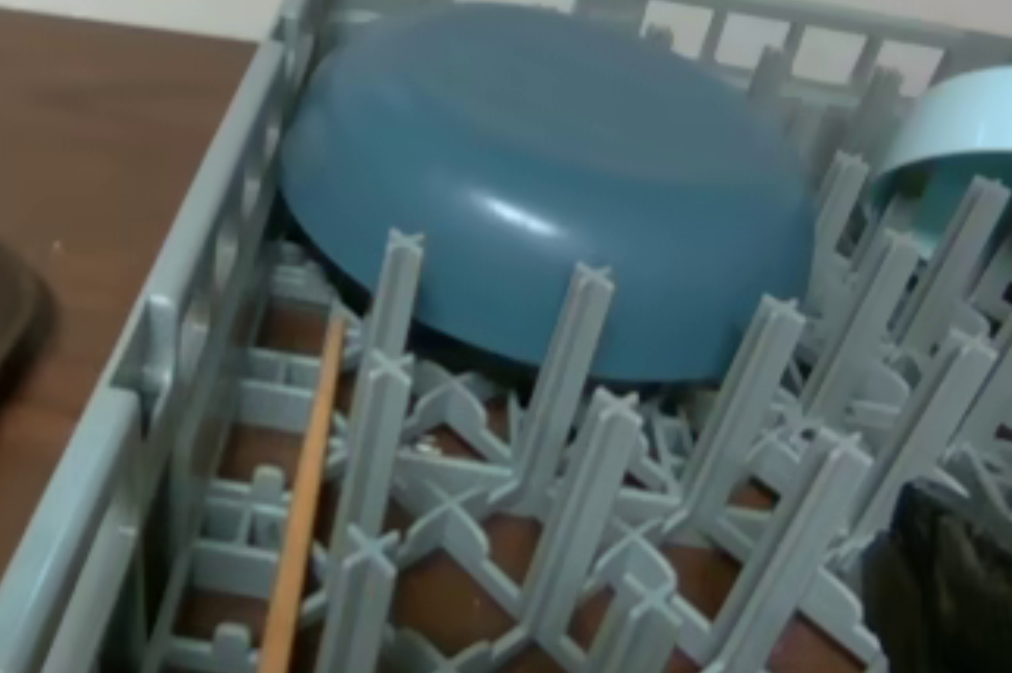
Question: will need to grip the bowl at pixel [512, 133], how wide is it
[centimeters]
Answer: Side to side, the width of the bowl at pixel [512, 133] is about 18.0 centimeters.

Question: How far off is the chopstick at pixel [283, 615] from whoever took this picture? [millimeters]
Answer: The range from the camera to the chopstick at pixel [283, 615] is 257 millimeters.

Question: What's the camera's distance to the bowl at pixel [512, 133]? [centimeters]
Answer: In this image, the depth of the bowl at pixel [512, 133] is roughly 33.0 centimeters.

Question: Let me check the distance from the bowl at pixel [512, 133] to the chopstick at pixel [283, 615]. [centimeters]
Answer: The estimated distance from the chopstick at pixel [283, 615] to the bowl at pixel [512, 133] is 16.2 centimeters.

